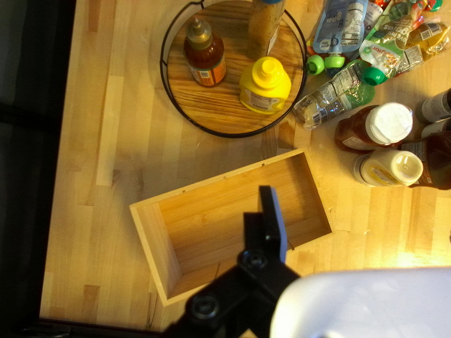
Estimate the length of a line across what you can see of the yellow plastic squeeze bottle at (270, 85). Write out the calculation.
Real span ≈ 6.9 cm
Edge pixels: (241, 76), (289, 92)
Span in the image = √((289 − 241)² + (92 − 76)²) = 51 px
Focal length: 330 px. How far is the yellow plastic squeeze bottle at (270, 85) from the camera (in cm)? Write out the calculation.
Depth = focal length × real span / span in the image = 330 × 6.9 / 51 = 44.6 cm
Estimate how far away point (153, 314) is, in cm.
57.2
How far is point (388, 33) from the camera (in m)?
0.521
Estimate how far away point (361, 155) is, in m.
0.557
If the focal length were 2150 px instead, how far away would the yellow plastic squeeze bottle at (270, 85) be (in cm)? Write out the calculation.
Depth = focal length × real span / span in the image = 2150 × 6.9 / 51 = 290.9 cm
